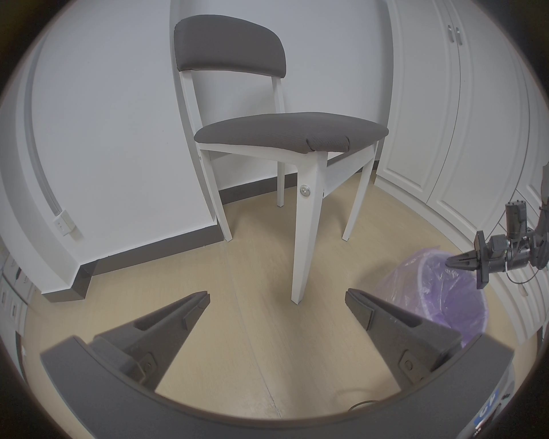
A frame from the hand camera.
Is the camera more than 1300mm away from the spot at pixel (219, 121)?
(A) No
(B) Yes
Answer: (A) No
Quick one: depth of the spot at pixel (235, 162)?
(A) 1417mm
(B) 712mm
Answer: (B) 712mm
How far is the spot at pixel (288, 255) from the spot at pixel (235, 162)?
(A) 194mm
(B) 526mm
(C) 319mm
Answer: (B) 526mm
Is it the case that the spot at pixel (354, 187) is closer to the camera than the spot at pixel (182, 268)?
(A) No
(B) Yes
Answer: (A) No
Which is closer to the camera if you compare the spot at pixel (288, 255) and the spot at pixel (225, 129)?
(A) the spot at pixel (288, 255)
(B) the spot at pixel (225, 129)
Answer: (B) the spot at pixel (225, 129)
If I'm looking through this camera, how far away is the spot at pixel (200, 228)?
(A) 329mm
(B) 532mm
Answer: (B) 532mm
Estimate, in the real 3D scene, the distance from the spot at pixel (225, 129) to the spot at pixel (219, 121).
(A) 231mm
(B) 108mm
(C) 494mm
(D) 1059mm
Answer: (C) 494mm
